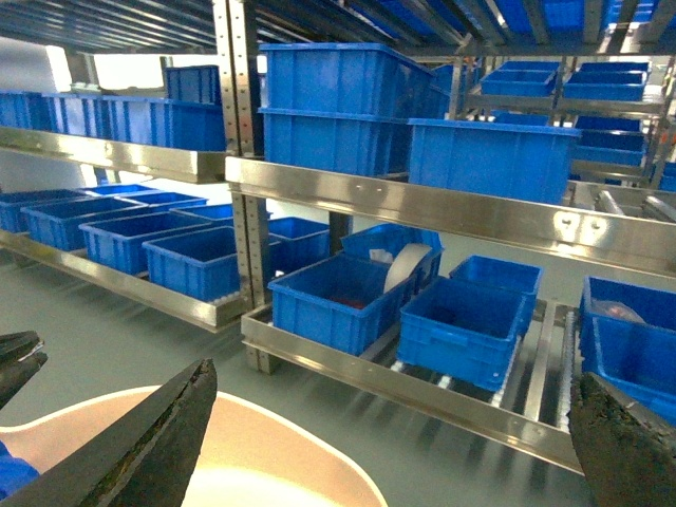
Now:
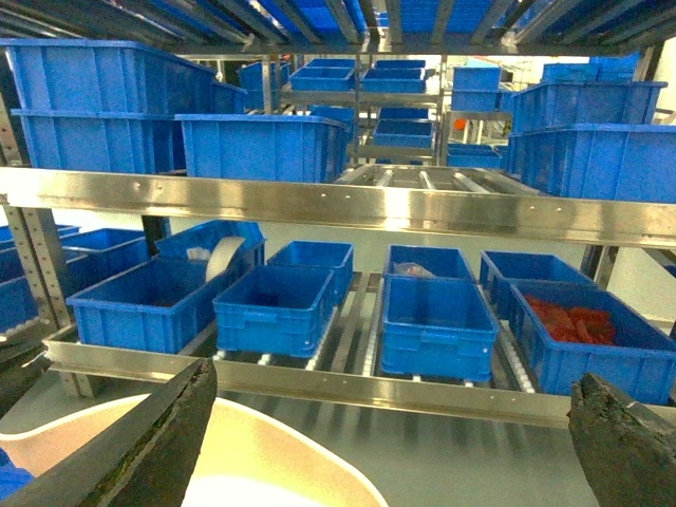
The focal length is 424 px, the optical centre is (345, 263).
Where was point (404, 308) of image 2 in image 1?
[611, 358]
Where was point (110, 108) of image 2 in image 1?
[344, 109]
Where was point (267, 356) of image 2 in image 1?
[448, 379]
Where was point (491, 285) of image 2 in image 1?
out of view
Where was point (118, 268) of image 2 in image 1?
[303, 258]
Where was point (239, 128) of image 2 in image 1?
[476, 136]
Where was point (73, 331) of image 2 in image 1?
[265, 312]
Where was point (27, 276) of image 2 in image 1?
[238, 255]
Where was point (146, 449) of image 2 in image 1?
on the gripper
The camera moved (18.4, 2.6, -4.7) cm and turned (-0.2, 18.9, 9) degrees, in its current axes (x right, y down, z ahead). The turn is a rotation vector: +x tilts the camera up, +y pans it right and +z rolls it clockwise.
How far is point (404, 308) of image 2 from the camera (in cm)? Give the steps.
Match in image 1: (611, 358)
Lens distortion: small
Corrected for the turn = (611, 358) rotated by (0.2, -18.9, -9) degrees = (454, 317)
Shift in x = 454 - 404 = 50 px
Pixels from centre = 454 - 345 = 109 px
Depth = (focal length * move right - pixels from centre * move ahead) / shift = (424 * 18.4 - 109 * (-4.7)) / 50 = (7801.6 - (-512.3)) / 50 = 8313.9 / 50 = 166.3 cm
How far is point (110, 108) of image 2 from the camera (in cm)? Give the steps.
Match in image 1: (344, 109)
Lens distortion: small
Corrected for the turn = (344, 109) rotated by (0.2, -18.9, -9) degrees = (172, 111)
Shift in x = 172 - 110 = 62 px
Pixels from centre = 172 - 345 = -173 px
Depth = (focal length * move right - pixels from centre * move ahead) / shift = (424 * 18.4 - (-173) * (-4.7)) / 62 = (7801.6 - 813.1) / 62 = 6988.5 / 62 = 112.7 cm
